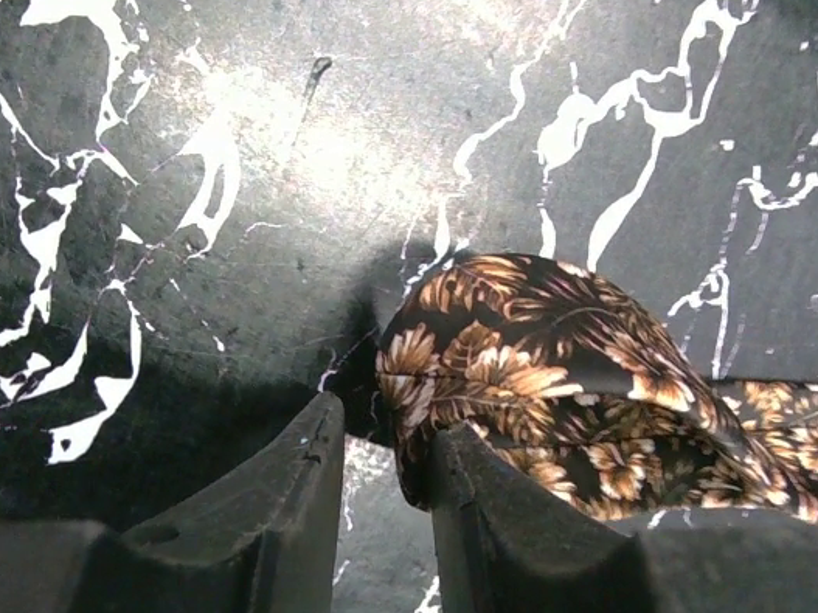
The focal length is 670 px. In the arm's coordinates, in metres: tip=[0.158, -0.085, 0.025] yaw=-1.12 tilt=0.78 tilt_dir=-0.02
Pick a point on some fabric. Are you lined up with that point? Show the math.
Fabric: pixel (526, 354)
Going straight down, the gripper lands at: (382, 413)
Error right in the image ≈ 0.016 m
Error up in the image ≈ 0.018 m
Image right, in the arm's axes = (cos(yaw), sin(yaw)) = (cos(-1.12), sin(-1.12)) = (0.436, -0.900)
Image up, in the arm's axes = (-sin(yaw), cos(yaw)) = (0.900, 0.436)
Move = error right × image right + error up × image up = 0.016 × (0.436, -0.900) + 0.018 × (0.900, 0.436) = (0.023, -0.007) m
New position = tip + move = (0.158, -0.085) + (0.023, -0.007) = (0.181, -0.092) m
Distance to move = √(0.023² + (-0.007)²) = 0.024 m
Lined up (within 0.02 m)? 0.024 ≥ 0.02, so no
